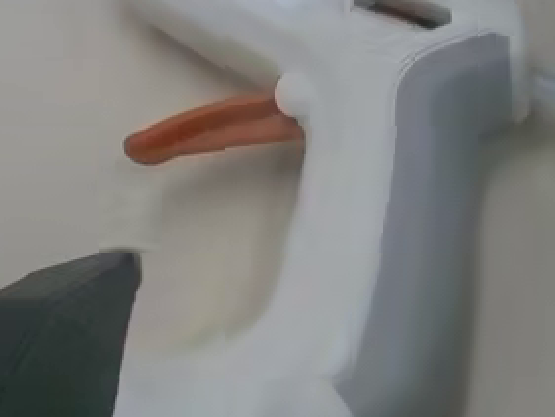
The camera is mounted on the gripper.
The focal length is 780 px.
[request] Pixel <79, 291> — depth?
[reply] Roughly 8 centimeters
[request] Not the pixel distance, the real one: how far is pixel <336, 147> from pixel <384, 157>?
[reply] Roughly 1 centimeter
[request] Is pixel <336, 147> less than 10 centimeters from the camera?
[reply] No
